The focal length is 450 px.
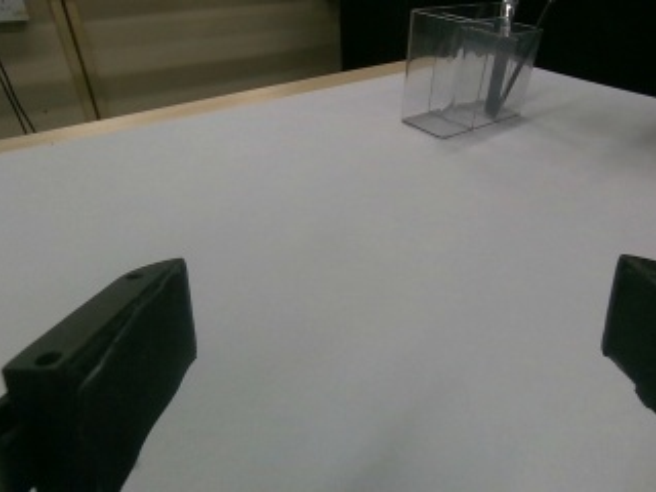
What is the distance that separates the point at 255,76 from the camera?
168.2 centimetres

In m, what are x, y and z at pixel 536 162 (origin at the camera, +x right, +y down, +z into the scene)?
(0.177, -0.070, 0.366)

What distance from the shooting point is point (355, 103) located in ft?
1.552

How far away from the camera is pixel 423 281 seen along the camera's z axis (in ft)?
0.797

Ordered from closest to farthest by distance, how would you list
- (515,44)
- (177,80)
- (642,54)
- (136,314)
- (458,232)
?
(136,314) → (458,232) → (515,44) → (642,54) → (177,80)

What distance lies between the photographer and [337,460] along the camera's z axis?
0.533 feet

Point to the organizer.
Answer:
[470,70]

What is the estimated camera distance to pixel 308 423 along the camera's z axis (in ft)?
0.574

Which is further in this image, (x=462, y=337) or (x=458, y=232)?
(x=458, y=232)

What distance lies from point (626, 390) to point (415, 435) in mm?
98

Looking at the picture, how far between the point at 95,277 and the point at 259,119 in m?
0.239

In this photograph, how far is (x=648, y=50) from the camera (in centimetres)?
73.9

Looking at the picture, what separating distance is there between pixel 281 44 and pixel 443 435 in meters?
1.749

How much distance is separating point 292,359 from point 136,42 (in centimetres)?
146.6

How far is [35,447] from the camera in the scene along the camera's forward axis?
0.200 feet

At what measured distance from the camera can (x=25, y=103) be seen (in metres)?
1.255

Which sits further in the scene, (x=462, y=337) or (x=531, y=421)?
(x=462, y=337)

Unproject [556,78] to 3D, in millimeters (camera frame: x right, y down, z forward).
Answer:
(307, -224, 575)
